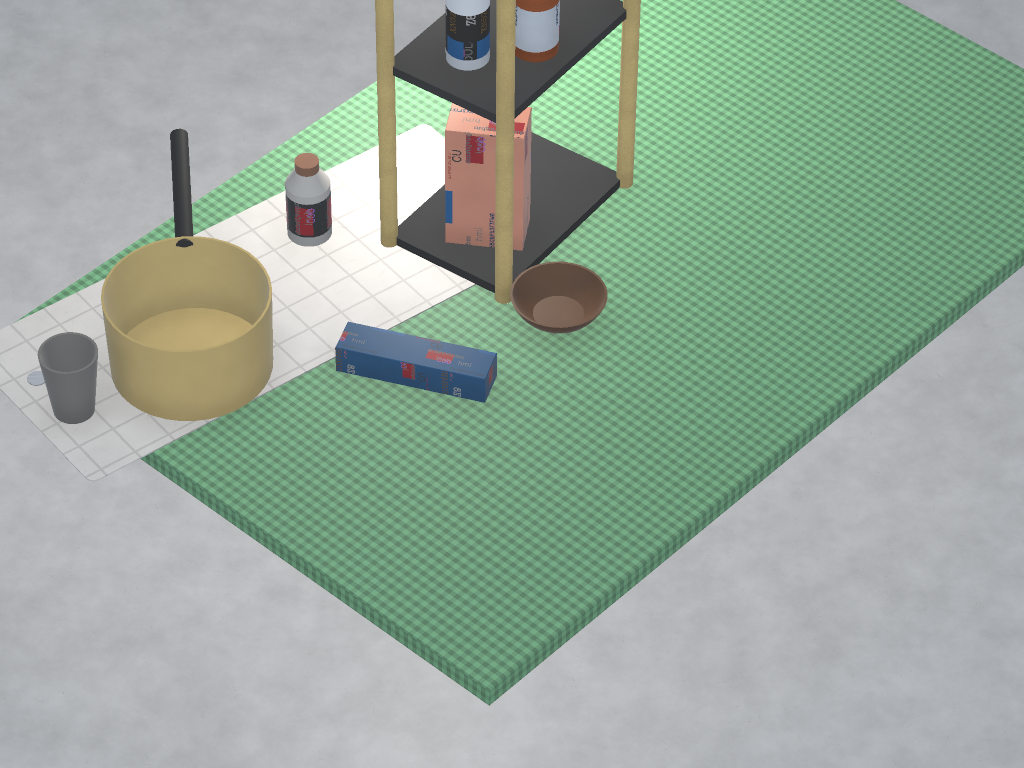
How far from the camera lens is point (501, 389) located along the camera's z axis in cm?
414.7

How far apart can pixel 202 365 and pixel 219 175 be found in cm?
140.6

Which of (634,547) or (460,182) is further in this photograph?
(460,182)

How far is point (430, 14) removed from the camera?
5.701m

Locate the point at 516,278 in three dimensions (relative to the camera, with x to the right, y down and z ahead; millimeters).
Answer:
(5, -128, 4235)

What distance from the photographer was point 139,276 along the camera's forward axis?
4.169 metres

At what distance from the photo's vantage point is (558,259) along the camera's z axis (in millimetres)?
4313

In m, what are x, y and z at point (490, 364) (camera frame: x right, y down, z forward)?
(-0.025, -0.023, 4.118)

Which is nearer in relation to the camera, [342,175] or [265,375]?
[265,375]

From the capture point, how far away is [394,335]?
4.152m

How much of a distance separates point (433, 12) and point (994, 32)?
914mm

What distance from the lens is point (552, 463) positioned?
159.83 inches

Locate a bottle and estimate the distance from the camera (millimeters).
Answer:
(308, 202), 4272 millimeters

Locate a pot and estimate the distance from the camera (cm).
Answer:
[188, 318], 422.2 cm

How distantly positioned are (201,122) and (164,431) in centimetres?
148.9

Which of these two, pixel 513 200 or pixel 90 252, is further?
pixel 90 252

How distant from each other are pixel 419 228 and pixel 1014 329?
1.211 m

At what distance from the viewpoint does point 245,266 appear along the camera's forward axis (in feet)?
13.641

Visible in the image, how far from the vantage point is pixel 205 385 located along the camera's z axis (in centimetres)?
406.3
